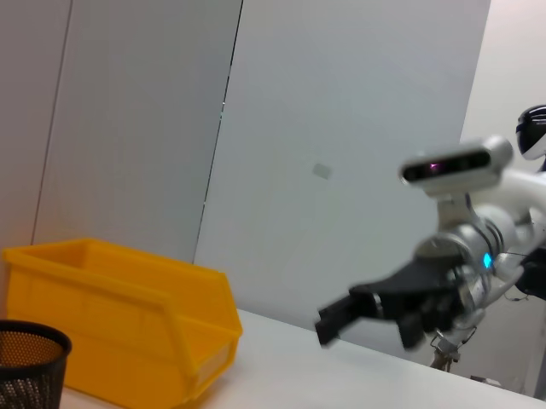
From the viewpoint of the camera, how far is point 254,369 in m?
0.64

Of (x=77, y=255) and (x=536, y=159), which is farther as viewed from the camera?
(x=536, y=159)

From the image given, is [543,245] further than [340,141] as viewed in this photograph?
Yes

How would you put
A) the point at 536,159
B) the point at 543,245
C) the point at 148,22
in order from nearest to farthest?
the point at 148,22, the point at 543,245, the point at 536,159

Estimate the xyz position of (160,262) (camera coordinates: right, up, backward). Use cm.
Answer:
(-12.2, -6.3, -59.5)

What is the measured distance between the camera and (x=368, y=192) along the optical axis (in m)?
0.85

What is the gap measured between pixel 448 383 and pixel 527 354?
1.80m

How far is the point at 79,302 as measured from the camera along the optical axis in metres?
0.48

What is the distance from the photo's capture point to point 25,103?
1.609 ft

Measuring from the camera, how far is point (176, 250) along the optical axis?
861mm

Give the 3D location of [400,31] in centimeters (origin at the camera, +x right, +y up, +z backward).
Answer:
(21.0, 27.7, -82.7)

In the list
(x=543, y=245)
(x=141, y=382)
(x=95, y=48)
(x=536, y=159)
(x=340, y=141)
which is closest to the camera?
(x=141, y=382)

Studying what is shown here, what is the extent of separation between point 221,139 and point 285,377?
438 millimetres

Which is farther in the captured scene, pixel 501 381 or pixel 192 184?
pixel 501 381

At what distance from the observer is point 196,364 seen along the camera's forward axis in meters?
0.47

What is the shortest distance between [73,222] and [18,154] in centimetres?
12.2

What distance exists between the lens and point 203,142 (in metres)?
0.86

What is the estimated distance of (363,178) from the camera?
33.38 inches

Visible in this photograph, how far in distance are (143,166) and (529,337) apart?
2.10m

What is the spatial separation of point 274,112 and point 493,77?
5.532 ft

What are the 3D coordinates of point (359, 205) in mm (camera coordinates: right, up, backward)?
(151, 2, -851)

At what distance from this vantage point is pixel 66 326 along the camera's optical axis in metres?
0.49

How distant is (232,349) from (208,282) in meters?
0.08
